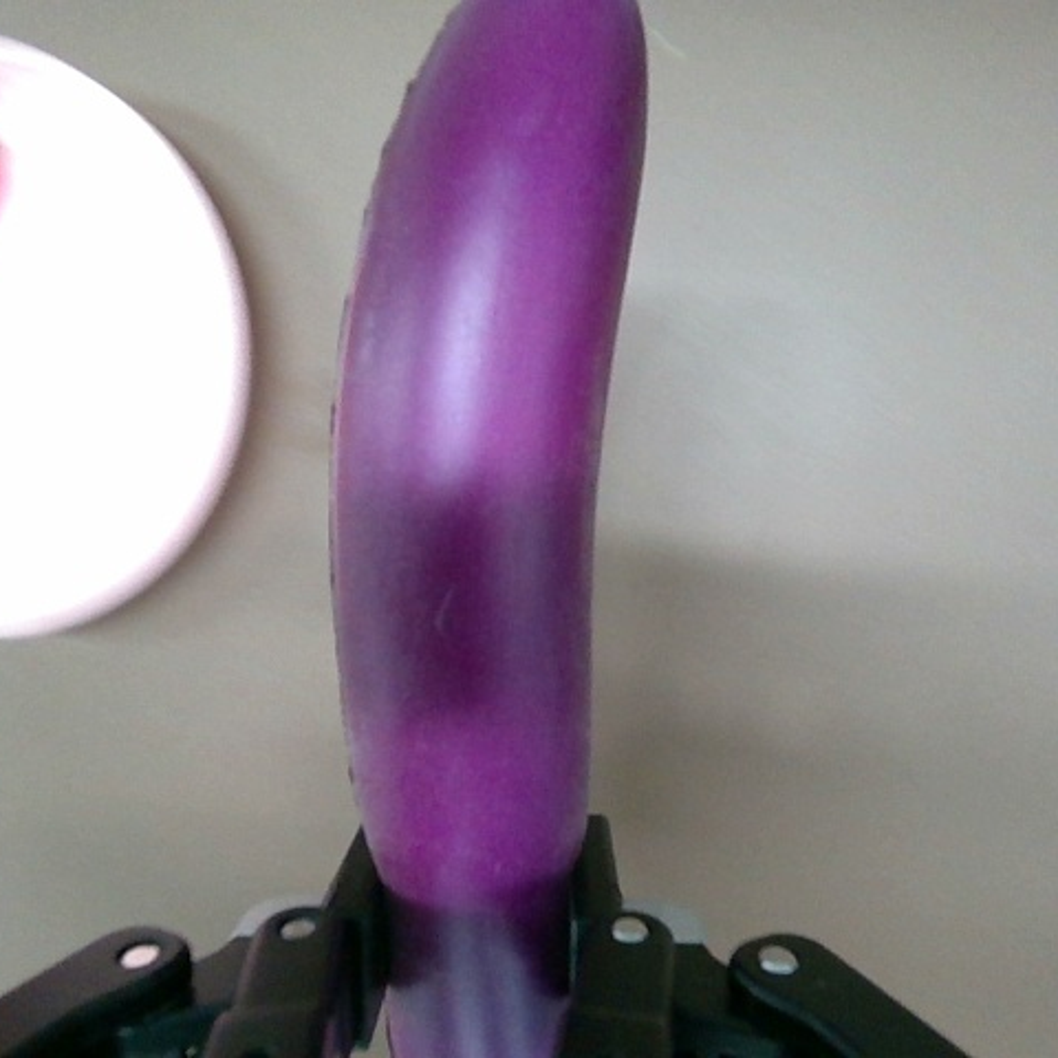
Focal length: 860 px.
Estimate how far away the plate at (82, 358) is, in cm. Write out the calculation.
True size ≈ 19.3 cm
Edges: (37, 49), (37, 633)
Size in the image = 633 - 49 = 584 px
Distance = focal length · true size / size in the image = 860 · 19.3 / 584 = 28.4 cm
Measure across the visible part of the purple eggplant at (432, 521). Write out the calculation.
True size ≈ 3.1 cm
Edges: (333, 513), (592, 535)
Size in the image = √((592 - 333)² + (535 - 513)²) = 260 px
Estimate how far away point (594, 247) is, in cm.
9.1
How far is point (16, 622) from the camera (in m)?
0.295
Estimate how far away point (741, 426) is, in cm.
27.8
